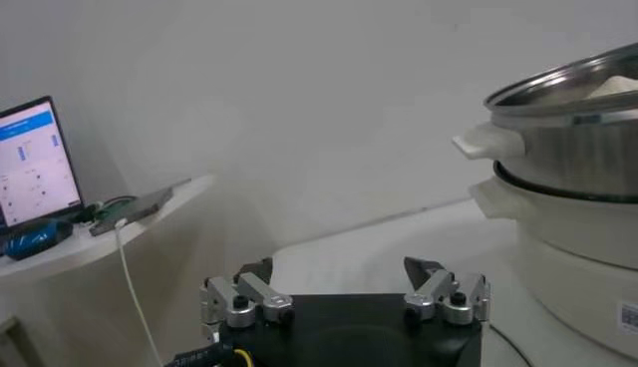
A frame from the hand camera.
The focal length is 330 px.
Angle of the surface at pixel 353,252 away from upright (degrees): 90
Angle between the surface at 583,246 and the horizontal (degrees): 85
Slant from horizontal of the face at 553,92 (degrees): 78
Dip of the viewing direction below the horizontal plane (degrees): 13
